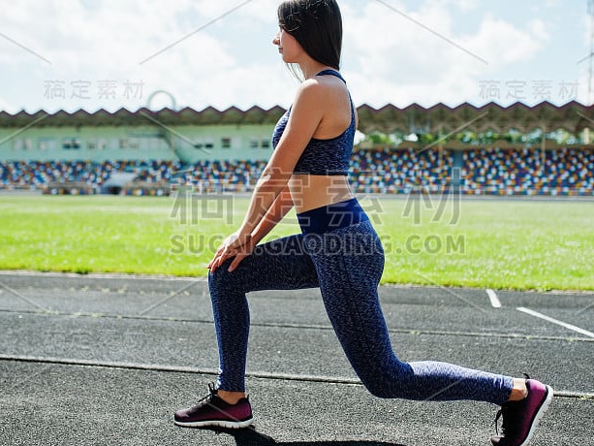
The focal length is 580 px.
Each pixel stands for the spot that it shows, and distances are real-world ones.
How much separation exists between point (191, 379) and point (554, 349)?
271 centimetres

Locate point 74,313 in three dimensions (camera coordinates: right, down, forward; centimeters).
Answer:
(-211, 86, 556)

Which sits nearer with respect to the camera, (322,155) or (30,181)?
(322,155)

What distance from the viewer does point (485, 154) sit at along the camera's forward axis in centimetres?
5003

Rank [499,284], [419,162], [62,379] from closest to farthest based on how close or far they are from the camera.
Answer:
1. [62,379]
2. [499,284]
3. [419,162]

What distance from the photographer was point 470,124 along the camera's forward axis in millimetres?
49029

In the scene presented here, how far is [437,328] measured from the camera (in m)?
5.06

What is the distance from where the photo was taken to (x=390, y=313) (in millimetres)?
5668

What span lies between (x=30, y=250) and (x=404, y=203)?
27928mm

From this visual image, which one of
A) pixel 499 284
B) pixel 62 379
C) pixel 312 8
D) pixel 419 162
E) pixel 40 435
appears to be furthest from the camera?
pixel 419 162

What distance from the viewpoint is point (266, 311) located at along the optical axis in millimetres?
5665

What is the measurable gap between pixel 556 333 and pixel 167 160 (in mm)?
50991

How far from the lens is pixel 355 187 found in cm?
4512

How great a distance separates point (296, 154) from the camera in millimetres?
2307

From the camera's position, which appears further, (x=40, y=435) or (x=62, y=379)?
(x=62, y=379)

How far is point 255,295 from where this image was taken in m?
6.48

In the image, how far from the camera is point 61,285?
7.21m

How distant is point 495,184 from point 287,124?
46.8 m

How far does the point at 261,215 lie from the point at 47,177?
55.3 meters

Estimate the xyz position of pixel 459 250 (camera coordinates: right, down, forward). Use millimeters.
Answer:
(3185, 539, 11251)

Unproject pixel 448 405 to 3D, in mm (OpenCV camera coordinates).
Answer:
(839, 1012, 3207)

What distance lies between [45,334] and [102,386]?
153cm

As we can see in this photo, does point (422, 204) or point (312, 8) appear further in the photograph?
point (422, 204)
